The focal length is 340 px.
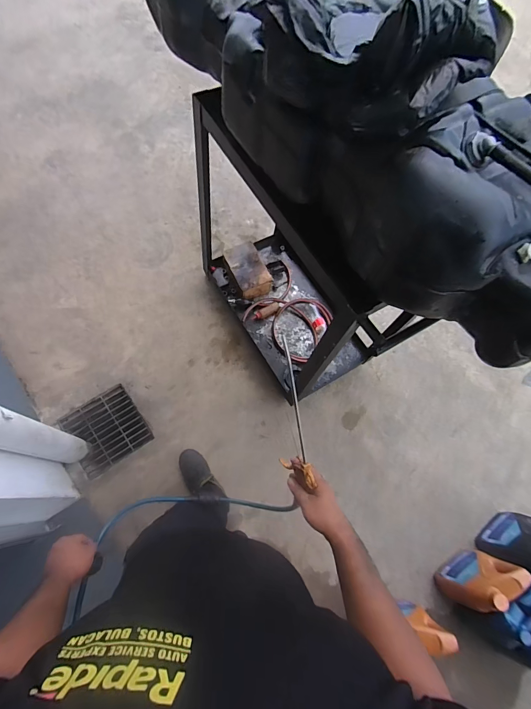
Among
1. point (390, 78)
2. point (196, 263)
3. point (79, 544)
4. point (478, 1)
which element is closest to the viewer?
point (390, 78)

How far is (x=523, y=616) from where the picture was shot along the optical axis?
1219mm

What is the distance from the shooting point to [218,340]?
5.469 feet

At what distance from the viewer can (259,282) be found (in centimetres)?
167.2

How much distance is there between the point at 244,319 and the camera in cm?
166.8

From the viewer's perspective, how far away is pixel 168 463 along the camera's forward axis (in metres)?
1.491

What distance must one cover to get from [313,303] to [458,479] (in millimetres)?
1089

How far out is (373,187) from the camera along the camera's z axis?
2.194 ft

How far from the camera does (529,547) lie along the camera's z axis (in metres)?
1.300

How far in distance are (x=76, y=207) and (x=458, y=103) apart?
203.1 cm

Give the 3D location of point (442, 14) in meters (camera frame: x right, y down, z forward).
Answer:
(0.268, -0.515, 0.569)

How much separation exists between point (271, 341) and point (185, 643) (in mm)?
1417

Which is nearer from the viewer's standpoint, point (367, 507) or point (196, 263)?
point (367, 507)

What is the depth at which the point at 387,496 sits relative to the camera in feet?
5.163

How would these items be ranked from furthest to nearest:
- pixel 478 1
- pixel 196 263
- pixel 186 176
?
1. pixel 186 176
2. pixel 196 263
3. pixel 478 1

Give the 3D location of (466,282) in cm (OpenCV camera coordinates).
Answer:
(37.6, -13.4, 67.1)

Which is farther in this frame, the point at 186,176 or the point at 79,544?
the point at 186,176

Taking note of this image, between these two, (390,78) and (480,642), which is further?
(480,642)

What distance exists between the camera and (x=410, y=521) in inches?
60.98

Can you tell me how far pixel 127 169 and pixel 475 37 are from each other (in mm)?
1962

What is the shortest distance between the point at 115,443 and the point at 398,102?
1453mm

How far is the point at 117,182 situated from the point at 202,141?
1.175 meters

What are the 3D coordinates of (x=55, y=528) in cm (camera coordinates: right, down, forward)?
(-82.1, 67.9, 126.7)
